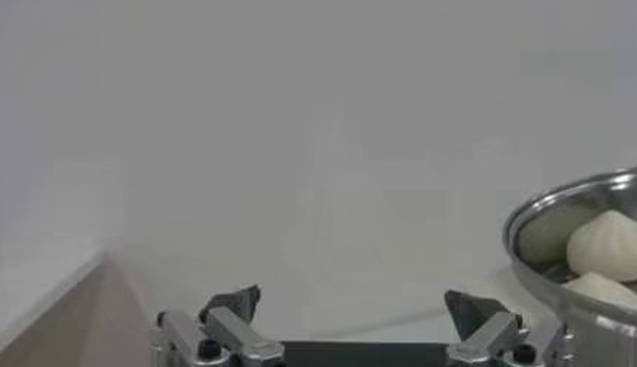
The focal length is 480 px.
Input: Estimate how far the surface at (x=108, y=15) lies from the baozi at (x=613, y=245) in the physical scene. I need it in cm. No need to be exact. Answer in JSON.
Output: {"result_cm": 62}
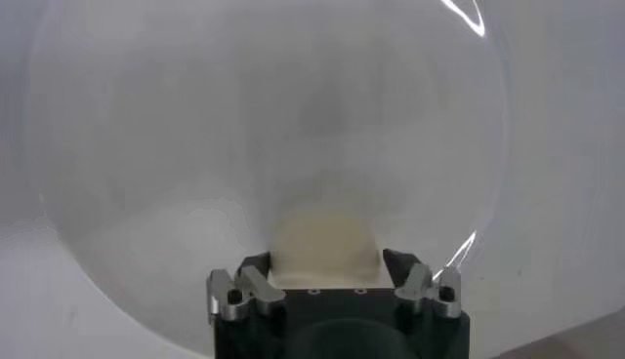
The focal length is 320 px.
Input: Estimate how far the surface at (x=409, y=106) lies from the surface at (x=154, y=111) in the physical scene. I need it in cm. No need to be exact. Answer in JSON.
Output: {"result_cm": 18}
